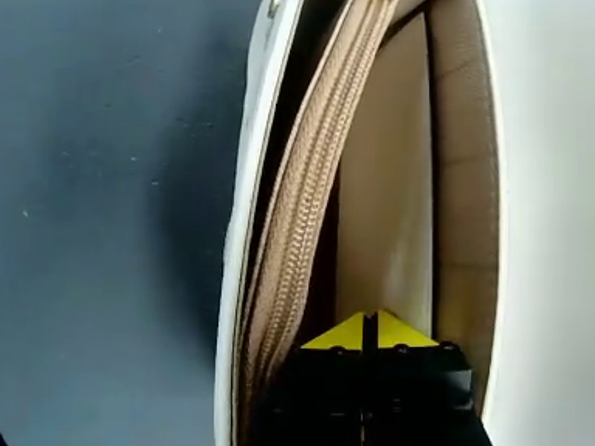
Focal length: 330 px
Query: Do you think point 116,6 or point 134,377 is closer to the camera?
Result: point 116,6
Query: How far back from the lens is point 194,45?
Result: about 15.2 cm
Query: Looking at this photo, what's the depth of point 146,367?
Result: about 15.7 cm
Query: For the log: distance between point 146,367 and point 194,45?
Result: about 17.4 cm
Query: Point 98,171 — depth?
Result: about 13.9 cm
